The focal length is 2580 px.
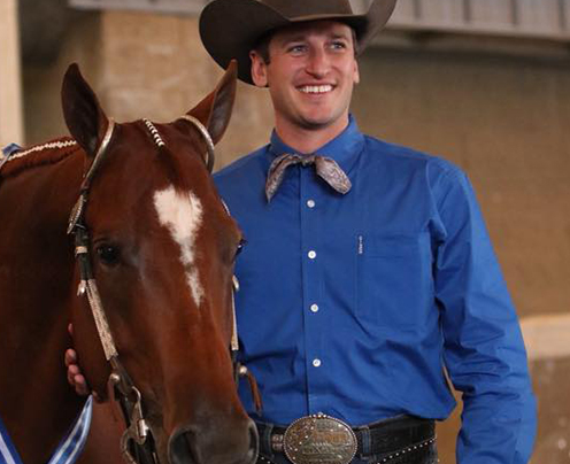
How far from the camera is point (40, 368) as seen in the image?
191 inches

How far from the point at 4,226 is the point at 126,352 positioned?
86cm

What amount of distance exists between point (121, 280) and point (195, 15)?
29.7 ft

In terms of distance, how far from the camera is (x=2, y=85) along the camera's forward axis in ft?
38.4

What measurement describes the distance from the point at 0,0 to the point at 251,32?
6.60 metres

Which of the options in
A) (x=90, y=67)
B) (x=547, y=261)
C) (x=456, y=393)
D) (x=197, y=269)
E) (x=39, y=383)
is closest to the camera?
(x=197, y=269)

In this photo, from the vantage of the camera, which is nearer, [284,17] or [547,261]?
[284,17]

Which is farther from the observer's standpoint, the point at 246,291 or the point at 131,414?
the point at 246,291

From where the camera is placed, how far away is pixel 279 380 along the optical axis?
15.9ft

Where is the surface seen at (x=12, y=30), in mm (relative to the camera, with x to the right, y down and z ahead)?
(-1244, -919, 11739)

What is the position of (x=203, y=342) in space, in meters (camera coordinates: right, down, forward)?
(-0.12, 0.17, 3.97)

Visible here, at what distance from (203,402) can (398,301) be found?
1.05m

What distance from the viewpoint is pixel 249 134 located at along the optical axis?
13.1 m

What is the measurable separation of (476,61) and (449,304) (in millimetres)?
13194

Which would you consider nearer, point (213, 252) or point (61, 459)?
point (213, 252)

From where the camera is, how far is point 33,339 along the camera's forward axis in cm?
484

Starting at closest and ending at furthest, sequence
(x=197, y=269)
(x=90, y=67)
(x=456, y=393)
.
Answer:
(x=197, y=269) → (x=456, y=393) → (x=90, y=67)

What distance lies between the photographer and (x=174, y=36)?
12927 millimetres

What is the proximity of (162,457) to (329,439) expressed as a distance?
0.76 meters

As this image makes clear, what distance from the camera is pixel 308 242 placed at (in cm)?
491

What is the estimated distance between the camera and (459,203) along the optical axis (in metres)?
4.81

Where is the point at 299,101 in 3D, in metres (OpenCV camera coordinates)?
(0.03, -0.26, 5.05)

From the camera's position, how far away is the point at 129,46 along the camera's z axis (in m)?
12.8
